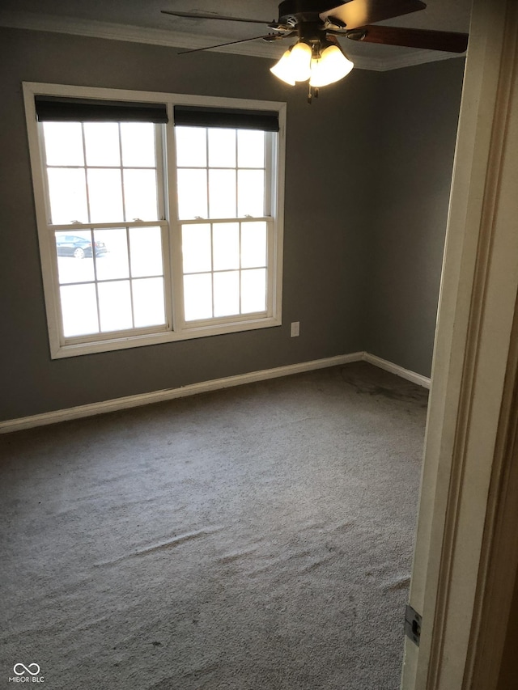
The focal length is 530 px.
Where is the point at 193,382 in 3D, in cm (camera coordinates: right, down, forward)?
(-52, 29, 423)

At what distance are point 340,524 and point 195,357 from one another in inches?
74.9

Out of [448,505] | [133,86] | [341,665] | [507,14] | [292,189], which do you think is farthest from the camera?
[292,189]

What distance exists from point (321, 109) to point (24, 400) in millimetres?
3103

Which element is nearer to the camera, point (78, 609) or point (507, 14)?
point (507, 14)

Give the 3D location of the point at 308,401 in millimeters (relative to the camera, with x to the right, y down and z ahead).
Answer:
(386, 439, 4148)

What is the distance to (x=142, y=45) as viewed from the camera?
11.2ft

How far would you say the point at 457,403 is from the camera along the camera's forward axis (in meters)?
0.79

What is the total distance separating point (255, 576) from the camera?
2.38 metres

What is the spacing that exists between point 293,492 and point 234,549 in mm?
572

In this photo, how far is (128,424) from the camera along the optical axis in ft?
12.3

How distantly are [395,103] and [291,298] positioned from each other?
178cm

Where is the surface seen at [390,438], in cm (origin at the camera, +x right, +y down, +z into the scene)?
(89, 63, 361)

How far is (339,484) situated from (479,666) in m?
2.26

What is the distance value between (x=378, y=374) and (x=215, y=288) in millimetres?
1655

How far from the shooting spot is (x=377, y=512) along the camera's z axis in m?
2.83

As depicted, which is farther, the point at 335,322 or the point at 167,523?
the point at 335,322

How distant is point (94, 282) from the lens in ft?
12.2

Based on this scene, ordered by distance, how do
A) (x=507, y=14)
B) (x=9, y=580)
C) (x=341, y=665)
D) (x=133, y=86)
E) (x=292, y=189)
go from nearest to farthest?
(x=507, y=14), (x=341, y=665), (x=9, y=580), (x=133, y=86), (x=292, y=189)

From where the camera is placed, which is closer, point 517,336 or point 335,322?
point 517,336

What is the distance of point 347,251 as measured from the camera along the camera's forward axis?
4.66 m

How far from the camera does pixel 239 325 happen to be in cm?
432

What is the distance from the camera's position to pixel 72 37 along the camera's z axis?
322cm
